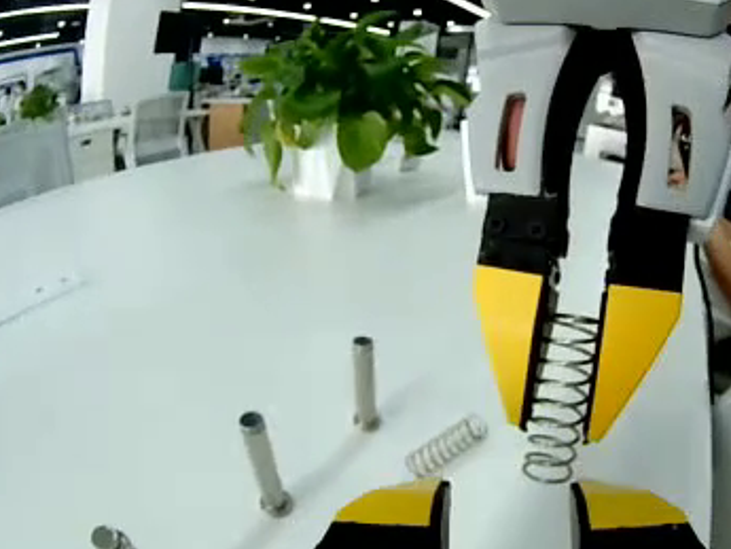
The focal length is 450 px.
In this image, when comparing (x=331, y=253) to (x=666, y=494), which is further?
(x=331, y=253)

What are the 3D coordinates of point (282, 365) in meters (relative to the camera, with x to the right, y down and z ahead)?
(-0.060, 0.062, 0.309)

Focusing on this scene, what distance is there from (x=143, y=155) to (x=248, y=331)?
296.5cm

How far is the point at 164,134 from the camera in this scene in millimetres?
2869

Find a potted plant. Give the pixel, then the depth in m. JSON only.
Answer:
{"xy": [344, 92], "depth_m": 0.594}

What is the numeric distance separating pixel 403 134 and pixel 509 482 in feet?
1.941

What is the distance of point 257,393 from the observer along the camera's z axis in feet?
0.920

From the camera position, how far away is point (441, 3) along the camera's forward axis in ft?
17.964

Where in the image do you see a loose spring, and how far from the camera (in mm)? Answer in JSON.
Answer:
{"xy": [443, 446], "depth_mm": 225}

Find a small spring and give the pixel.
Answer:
(545, 458)

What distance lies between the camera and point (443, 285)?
1.420 feet

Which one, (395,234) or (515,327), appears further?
(395,234)

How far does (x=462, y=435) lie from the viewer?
233 mm

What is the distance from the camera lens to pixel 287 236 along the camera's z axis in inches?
21.81

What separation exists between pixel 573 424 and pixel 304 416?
0.183 metres

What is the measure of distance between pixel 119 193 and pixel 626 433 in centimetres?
88.8

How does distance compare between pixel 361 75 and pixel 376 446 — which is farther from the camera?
pixel 361 75

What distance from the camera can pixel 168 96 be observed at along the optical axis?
109.69 inches

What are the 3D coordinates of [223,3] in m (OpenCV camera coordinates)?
(-2.220, -3.592, 5.162)

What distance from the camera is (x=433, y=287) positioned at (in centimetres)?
42.8
